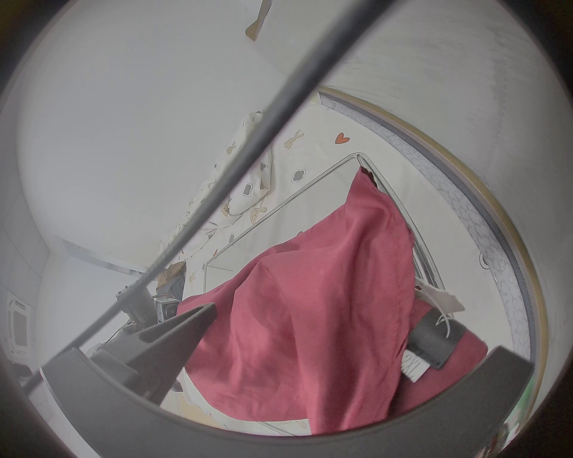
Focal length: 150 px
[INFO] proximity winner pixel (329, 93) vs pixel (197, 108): pixel (329, 93)
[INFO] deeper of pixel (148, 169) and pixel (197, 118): pixel (148, 169)
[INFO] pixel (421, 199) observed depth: 186mm
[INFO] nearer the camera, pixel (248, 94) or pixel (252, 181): pixel (252, 181)
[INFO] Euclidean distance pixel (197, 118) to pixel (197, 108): 60mm
